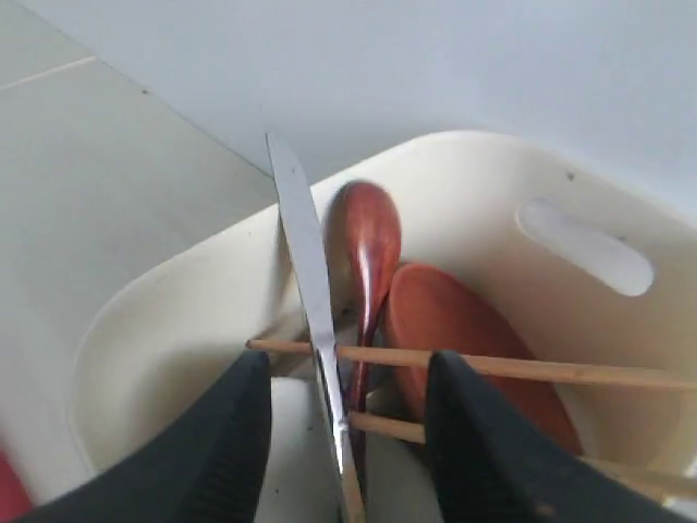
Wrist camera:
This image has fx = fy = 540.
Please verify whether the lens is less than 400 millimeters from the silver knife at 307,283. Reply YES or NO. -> YES
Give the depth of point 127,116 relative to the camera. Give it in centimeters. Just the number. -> 56.9
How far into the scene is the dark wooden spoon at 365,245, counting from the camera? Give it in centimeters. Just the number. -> 25.6
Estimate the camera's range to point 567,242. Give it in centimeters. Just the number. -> 29.1
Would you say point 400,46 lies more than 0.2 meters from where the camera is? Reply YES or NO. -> YES
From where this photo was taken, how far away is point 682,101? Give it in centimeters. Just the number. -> 21.8
